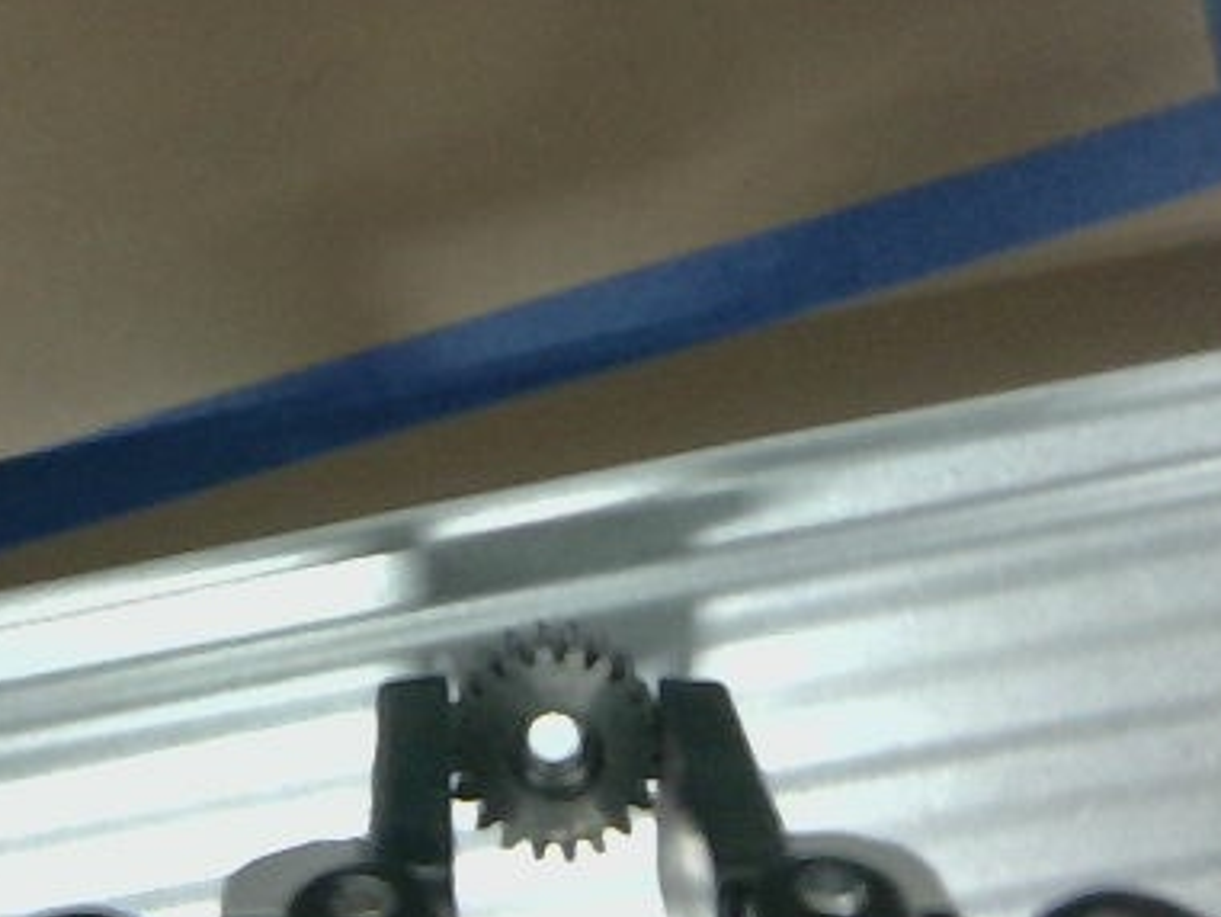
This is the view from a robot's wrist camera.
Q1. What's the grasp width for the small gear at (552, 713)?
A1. Approximately 0.019 metres.

